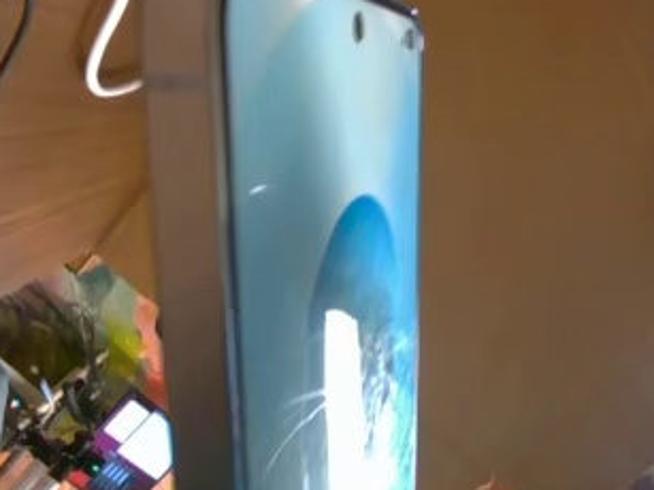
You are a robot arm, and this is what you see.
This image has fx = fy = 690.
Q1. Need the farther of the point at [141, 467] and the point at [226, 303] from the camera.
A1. the point at [141, 467]

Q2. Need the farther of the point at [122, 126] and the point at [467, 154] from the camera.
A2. the point at [467, 154]

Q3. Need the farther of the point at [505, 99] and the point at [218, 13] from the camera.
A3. the point at [505, 99]

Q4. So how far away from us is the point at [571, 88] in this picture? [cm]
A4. 84.7 centimeters

